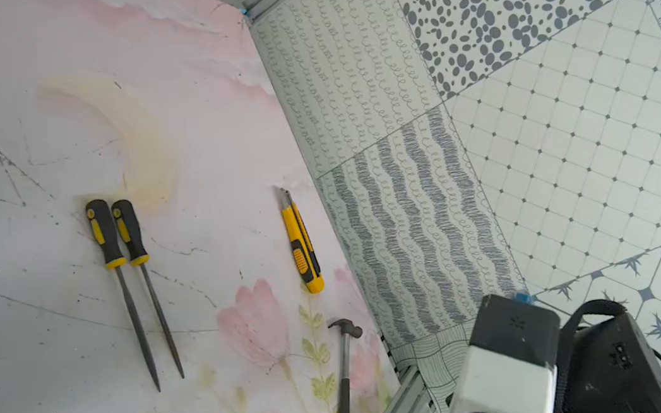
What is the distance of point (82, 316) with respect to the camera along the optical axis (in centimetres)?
41.3

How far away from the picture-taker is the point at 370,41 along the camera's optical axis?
0.792 m

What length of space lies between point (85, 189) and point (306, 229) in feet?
0.989

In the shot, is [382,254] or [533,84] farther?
[382,254]

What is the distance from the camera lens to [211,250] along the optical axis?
1.814 feet

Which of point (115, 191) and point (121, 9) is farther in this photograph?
point (121, 9)

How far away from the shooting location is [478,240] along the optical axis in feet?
2.372

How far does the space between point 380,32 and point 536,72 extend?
29.2 cm

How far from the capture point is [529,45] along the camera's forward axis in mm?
640

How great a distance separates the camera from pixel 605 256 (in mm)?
613

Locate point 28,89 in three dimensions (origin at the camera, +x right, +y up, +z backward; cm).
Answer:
(-27.6, 10.3, -46.3)

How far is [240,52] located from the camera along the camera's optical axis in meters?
0.778

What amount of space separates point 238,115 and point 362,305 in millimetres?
359

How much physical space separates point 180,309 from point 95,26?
0.326 m

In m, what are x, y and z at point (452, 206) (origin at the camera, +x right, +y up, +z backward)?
(0.223, 0.000, -0.742)

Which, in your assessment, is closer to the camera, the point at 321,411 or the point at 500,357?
the point at 500,357

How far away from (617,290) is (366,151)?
1.623ft

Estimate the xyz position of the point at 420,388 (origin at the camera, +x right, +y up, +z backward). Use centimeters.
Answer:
(17.6, -32.5, -79.3)

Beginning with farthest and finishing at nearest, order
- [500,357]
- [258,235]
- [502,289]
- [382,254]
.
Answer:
1. [382,254]
2. [502,289]
3. [258,235]
4. [500,357]

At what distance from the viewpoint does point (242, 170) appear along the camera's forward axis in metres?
0.657

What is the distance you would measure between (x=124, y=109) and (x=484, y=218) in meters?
0.543

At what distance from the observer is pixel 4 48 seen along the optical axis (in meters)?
0.462

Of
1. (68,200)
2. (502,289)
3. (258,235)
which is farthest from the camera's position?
(502,289)
